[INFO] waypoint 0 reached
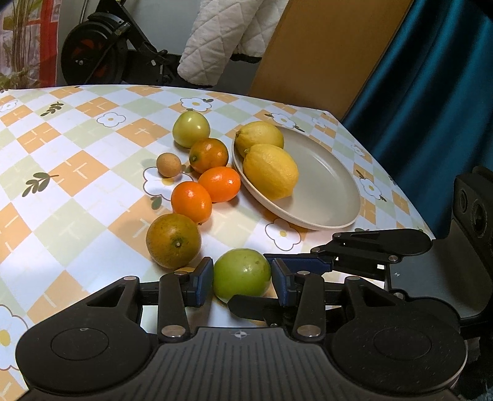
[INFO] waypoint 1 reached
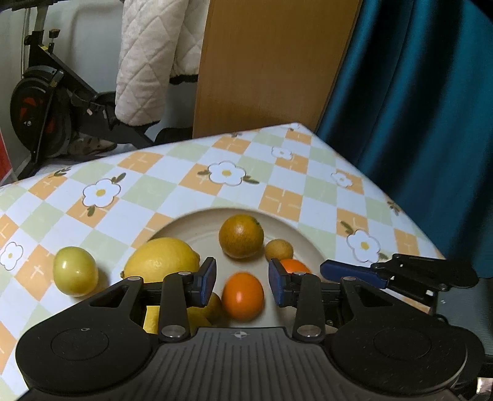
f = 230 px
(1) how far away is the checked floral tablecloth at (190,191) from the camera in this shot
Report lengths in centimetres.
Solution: about 29.2 centimeters
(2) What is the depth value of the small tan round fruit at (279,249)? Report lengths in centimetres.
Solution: about 21.7 centimeters
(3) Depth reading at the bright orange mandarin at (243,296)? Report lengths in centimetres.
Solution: about 17.1 centimeters
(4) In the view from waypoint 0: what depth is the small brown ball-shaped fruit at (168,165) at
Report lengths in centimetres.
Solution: about 22.8 centimeters
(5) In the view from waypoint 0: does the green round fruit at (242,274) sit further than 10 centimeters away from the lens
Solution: yes
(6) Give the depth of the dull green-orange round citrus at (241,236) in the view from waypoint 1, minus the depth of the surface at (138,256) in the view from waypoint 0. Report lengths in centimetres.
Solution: 3.2 centimeters
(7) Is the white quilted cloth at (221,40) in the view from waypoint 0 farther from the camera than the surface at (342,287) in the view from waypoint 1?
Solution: yes
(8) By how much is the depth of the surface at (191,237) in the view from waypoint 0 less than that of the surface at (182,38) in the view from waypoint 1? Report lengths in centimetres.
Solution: 33.2 centimeters
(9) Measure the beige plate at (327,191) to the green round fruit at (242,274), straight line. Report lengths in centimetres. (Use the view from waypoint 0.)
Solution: about 21.4 centimeters
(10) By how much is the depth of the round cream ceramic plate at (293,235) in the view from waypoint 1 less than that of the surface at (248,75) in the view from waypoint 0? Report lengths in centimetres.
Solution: 84.0 centimeters
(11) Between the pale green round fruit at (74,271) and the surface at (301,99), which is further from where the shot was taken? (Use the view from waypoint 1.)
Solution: the surface at (301,99)
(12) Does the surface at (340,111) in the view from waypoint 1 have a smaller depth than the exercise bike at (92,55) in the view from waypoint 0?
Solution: yes
